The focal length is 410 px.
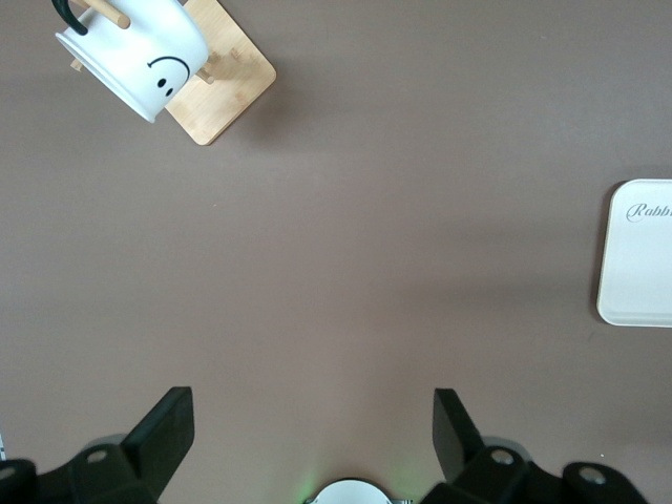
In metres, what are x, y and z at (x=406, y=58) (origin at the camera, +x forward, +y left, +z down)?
(0.578, -0.096, -0.283)

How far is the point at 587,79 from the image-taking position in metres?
0.567

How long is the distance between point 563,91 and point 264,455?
0.751 m

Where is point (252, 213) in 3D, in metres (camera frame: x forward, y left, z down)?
(0.636, 0.136, -0.067)

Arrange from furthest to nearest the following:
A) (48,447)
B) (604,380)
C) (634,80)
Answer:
(48,447) → (604,380) → (634,80)

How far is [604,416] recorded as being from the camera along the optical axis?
2.153 feet

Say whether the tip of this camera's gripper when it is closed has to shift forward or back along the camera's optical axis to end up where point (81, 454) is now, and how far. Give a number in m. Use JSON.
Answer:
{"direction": "back", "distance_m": 0.059}

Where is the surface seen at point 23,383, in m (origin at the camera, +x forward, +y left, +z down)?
(0.720, 0.564, 0.227)

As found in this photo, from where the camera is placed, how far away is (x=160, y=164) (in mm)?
632

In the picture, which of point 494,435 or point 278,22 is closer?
point 278,22

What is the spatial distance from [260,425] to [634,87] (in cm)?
77.6

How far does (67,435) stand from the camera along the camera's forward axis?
734 mm

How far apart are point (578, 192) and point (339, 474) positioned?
1.979 ft

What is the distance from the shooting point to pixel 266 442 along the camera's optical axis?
709 millimetres

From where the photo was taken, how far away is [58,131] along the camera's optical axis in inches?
24.94

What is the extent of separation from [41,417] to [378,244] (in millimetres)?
683

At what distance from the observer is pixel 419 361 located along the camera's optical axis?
26.04 inches

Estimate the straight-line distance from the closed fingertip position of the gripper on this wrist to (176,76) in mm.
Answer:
320

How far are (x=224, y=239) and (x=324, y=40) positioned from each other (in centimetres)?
33.4

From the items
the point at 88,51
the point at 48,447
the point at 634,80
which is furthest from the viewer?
the point at 48,447

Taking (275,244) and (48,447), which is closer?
(275,244)

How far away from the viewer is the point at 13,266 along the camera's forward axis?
0.680m

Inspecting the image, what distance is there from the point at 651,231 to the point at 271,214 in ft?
1.861

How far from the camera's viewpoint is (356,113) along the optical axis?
0.597 m

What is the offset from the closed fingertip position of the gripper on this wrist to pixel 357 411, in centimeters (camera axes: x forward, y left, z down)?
(52.2, -4.1, 19.9)

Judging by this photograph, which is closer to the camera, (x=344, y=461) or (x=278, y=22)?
(x=278, y=22)

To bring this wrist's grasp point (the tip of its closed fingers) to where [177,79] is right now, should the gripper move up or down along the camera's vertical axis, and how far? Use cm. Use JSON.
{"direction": "up", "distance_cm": 21.9}
